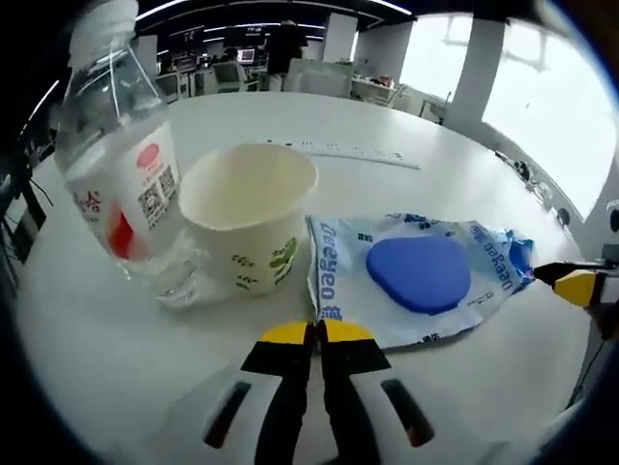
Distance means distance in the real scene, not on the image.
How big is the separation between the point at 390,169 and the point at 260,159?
0.25m

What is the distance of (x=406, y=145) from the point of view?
40.3 cm

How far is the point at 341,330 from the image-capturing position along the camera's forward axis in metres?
0.09

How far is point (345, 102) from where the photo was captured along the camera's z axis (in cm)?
66.4

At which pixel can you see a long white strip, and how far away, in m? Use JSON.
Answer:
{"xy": [343, 152], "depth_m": 0.310}

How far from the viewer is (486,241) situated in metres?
0.17

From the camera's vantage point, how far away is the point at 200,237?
0.248 ft

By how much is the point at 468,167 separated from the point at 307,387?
1.962 ft

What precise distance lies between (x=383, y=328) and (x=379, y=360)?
56 millimetres

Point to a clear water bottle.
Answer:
(122, 184)

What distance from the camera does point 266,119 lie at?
39.2 centimetres

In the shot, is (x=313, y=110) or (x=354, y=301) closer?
(x=354, y=301)

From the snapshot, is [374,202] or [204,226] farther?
[374,202]

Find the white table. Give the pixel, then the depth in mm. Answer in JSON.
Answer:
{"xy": [464, 146], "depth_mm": 617}

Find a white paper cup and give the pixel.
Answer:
[252,219]

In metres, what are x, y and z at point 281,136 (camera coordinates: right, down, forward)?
(-0.061, -0.166, 0.329)

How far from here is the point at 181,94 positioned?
1.78m

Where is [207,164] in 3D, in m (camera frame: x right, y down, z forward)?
(-0.058, -0.035, 0.094)

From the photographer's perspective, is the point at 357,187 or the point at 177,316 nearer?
the point at 177,316

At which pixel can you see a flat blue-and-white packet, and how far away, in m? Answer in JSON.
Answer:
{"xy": [417, 277], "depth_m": 0.144}

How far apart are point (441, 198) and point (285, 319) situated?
276mm

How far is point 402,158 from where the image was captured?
1.115 ft
